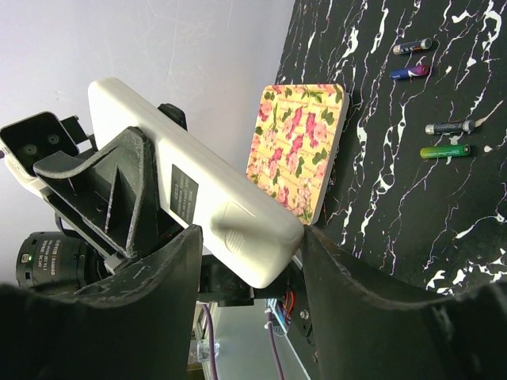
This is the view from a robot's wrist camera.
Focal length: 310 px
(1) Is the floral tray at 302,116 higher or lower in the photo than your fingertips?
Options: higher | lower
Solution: higher
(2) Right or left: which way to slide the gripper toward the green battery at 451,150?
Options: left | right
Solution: right
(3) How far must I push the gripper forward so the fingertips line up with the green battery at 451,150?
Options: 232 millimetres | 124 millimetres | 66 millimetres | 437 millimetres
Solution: 124 millimetres
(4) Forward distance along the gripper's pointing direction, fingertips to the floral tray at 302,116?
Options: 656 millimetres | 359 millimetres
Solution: 359 millimetres
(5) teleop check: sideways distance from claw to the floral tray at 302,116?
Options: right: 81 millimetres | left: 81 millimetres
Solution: right: 81 millimetres
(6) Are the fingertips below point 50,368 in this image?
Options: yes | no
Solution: no
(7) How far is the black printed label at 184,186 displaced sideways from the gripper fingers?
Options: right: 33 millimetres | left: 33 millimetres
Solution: left: 33 millimetres
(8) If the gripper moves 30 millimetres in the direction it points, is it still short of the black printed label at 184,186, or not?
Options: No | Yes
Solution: No
